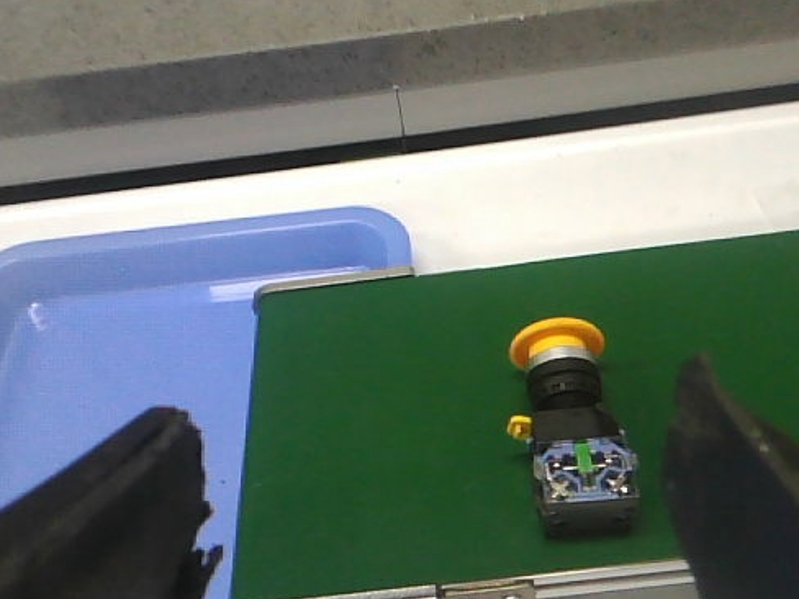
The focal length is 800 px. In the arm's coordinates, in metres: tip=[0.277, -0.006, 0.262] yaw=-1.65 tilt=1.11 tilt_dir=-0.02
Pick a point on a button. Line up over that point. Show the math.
Button: at (572, 436)
Spot straight below the gripper: below the image
Offset right in the image ≈ 0.040 m
Offset up in the image ≈ 0.103 m
Image right, in the arm's axes = (cos(yaw), sin(yaw)) = (cos(-1.65), sin(-1.65)) = (-0.079, -0.997)
Image up, in the arm's axes = (-sin(yaw), cos(yaw)) = (0.997, -0.079)
Move = offset right * image right + offset up * image up = 0.040 * (-0.079, -0.997) + 0.103 * (0.997, -0.079) = (0.100, -0.048) m
New position = tip + move = (0.277, -0.006) + (0.100, -0.048) = (0.377, -0.054) m
Distance to move = sqrt(0.100^2 + (-0.048)^2) = 0.111 m
Lined up before the move (within 0.02 m)? 0.111 >= 0.02, so no
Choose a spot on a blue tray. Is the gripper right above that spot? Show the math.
Blue tray: at (90, 355)
Spot straight below the gripper: below the image
Offset right in the image ≈ -0.215 m
Offset up in the image ≈ 0.224 m
Image right, in the arm's axes = (cos(yaw), sin(yaw)) = (cos(-1.65), sin(-1.65)) = (-0.079, -0.997)
Image up, in the arm's axes = (-sin(yaw), cos(yaw)) = (0.997, -0.079)
Move = offset right * image right + offset up * image up = -0.215 * (-0.079, -0.997) + 0.224 * (0.997, -0.079) = (0.240, 0.197) m
New position = tip + move = (0.277, -0.006) + (0.240, 0.197) = (0.517, 0.191) m
Distance to move = sqrt(0.240^2 + 0.197^2) = 0.310 m
Lined up (within 0.02 m)? 0.310 >= 0.02, so no
